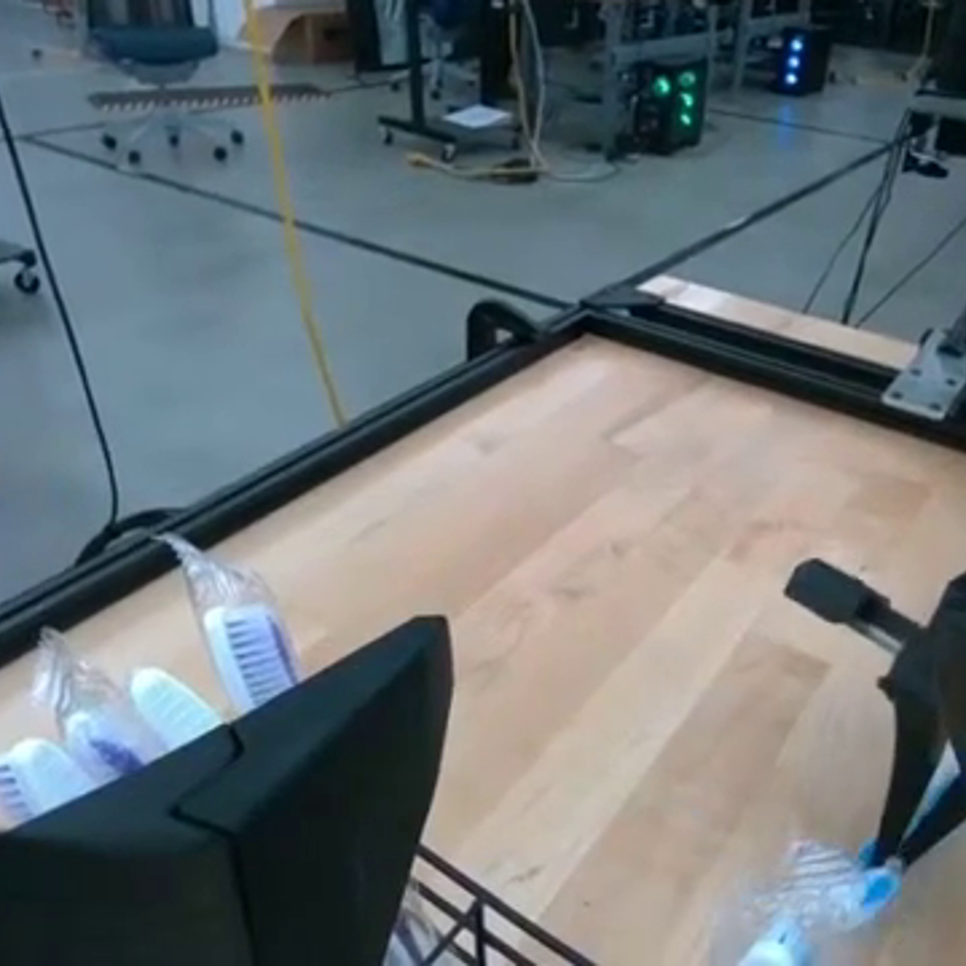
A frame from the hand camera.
axial distance tip to the toothbrush at (38, 779) (cm): 4.7
lateral and vertical TCP move to the toothbrush at (38, 779) (cm): left by 12.5 / down by 5.9
